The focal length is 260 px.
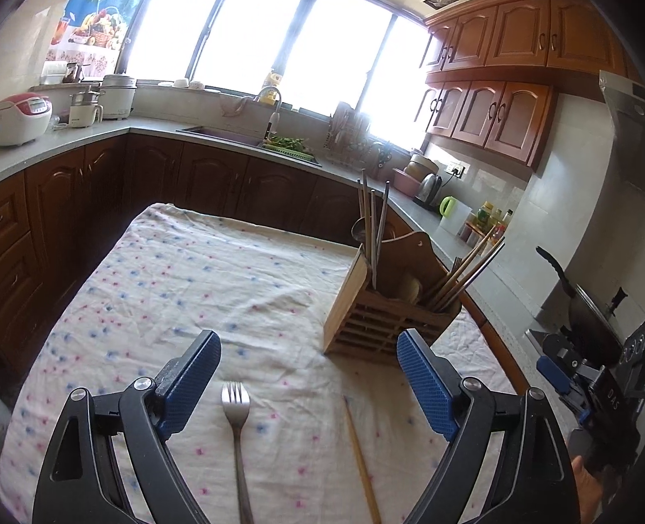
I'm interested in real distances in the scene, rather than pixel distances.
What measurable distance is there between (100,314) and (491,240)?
4.460 ft

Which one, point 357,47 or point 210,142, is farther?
point 357,47

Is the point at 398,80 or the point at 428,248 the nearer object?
the point at 428,248

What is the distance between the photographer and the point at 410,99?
167.0 centimetres

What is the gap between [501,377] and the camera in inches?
16.00

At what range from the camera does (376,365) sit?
34.5cm

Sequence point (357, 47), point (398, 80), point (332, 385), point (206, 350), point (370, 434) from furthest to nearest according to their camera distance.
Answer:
point (398, 80)
point (357, 47)
point (332, 385)
point (370, 434)
point (206, 350)

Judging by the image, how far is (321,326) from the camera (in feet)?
1.235

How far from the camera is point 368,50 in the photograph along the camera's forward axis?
146.9 centimetres

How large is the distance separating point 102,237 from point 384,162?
5.863 feet

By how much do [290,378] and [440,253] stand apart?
2.312 feet

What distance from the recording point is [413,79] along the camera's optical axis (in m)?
1.607

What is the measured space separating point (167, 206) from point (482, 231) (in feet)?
4.320

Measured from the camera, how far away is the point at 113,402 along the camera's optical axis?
2.15 inches

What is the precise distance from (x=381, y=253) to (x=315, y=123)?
1554 millimetres

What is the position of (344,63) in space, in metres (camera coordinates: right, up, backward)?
(0.194, 1.502, -1.516)

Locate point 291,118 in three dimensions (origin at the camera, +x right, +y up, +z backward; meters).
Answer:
(-0.194, 0.964, -1.524)

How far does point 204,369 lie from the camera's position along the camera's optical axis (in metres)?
0.092

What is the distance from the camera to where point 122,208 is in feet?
3.740

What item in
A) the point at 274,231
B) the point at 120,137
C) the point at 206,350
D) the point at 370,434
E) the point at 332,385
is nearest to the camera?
the point at 206,350

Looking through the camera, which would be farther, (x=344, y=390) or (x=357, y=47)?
(x=357, y=47)

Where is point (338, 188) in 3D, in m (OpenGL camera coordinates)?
(0.086, 0.378, -1.289)

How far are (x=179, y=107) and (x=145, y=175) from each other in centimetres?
68.0
